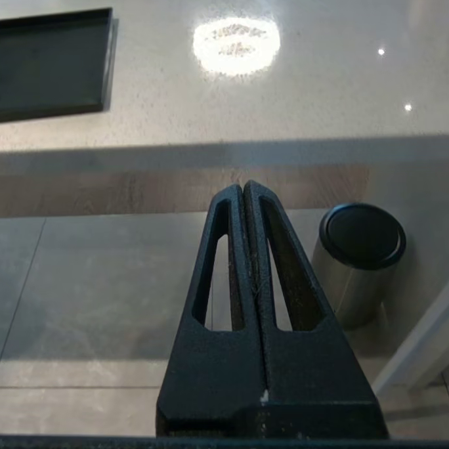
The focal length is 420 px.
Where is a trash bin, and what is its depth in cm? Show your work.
Location: (361, 244)
Edge pixels: (315, 247), (389, 279)
Size in the image = sqrt((389 - 315)^2 + (279 - 247)^2) = 81 px
Physical size: about 18.5 cm
Depth = focal length * physical size / size in the image = 420 * 18.5 / 81 = 95.9 cm
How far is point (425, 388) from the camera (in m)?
1.052
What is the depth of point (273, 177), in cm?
155.2
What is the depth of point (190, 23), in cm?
62.4
